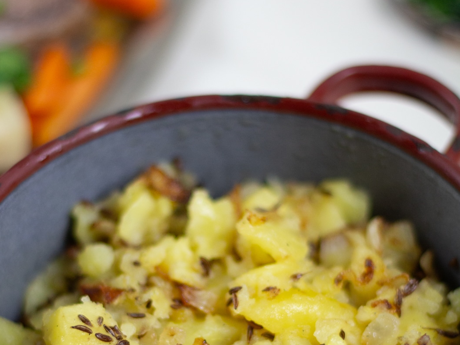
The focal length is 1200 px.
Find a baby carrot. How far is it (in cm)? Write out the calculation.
Position in the image: (79, 92)
Edge pixels: (38, 144), (115, 43)
Apparent size = √((115 − 38)² + (144 − 43)²) = 127 px
Actual size ≈ 5.7 cm
Distance = focal length × actual size ÷ apparent size = 1200 × 5.7 ÷ 127 = 53.9 cm
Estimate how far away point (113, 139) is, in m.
0.39
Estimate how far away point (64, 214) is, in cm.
39.3
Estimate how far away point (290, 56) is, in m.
0.56
